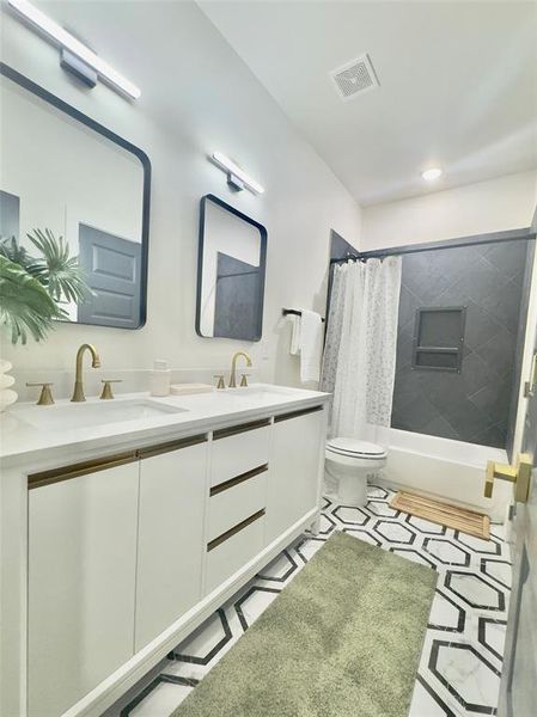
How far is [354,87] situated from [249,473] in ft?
7.31

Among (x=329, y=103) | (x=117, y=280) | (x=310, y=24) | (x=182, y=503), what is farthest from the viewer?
(x=329, y=103)

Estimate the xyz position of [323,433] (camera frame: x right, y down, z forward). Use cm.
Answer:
(32, 43, 177)

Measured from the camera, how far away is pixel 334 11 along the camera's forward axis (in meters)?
1.41

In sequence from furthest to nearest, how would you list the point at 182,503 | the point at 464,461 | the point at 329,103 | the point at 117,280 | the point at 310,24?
the point at 464,461 → the point at 329,103 → the point at 310,24 → the point at 117,280 → the point at 182,503

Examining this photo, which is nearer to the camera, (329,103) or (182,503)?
(182,503)

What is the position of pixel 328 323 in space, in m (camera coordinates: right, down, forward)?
(0.52, -0.31, 2.68)

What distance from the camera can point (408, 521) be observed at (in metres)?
2.05

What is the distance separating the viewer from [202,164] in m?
1.55

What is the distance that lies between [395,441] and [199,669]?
7.95ft

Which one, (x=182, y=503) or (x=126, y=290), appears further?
(x=126, y=290)

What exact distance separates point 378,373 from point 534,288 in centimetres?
112

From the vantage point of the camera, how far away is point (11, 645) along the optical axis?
24.4 inches

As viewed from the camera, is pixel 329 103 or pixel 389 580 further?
pixel 329 103

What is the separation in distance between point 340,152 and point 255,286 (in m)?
1.37

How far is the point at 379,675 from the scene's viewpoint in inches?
40.9

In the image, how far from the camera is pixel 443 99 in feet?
6.06

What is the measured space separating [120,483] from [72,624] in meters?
0.33

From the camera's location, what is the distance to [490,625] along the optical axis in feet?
4.17

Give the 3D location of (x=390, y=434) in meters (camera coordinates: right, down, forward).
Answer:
(1.18, 0.74, 2.96)

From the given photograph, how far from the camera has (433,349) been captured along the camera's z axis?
2891 mm

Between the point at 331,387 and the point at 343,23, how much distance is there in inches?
86.5

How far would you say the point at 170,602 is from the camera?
974 mm
